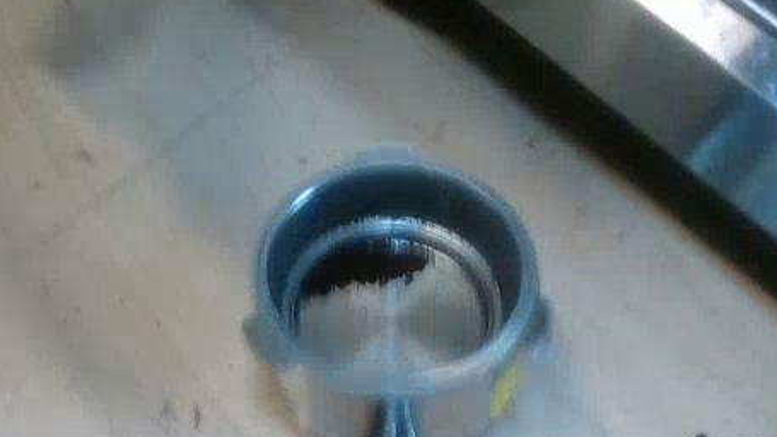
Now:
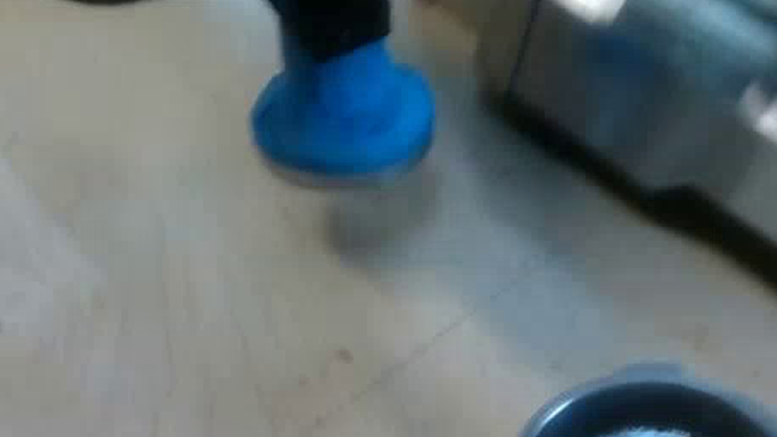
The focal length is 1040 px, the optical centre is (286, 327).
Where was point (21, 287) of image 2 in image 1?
out of view
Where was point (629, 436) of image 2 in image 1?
[367, 226]
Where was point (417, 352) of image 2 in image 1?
[160, 150]
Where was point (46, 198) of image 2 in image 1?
out of view
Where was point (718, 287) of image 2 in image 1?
[454, 80]
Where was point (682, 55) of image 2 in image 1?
out of view
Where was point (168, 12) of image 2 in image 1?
out of view
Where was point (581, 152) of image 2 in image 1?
out of view
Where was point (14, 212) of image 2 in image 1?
out of view
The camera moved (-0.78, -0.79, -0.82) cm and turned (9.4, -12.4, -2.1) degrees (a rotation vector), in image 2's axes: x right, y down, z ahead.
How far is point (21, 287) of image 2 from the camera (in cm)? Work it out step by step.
In image 1: out of view, so can't triangulate
Depth by eye ≈ 31.2 cm
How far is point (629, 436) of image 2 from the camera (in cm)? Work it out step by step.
In image 1: (367, 226)
Lens distortion: small
Without the rotation = (367, 226) rotated by (-9.4, 12.4, 2.1) degrees = (602, 404)
Shift in y = 404 − 436 = -32 px
Pixels from centre = 404 − 327 = 77 px
Depth = (focal length × move down − pixels from centre × move ahead) / shift = (1040 × (-0.79) − 77 × (-0.82)) / (-32) = (-821.6 − (-63.14)) / (-32) = -758.46 / (-32) = 23.7 cm
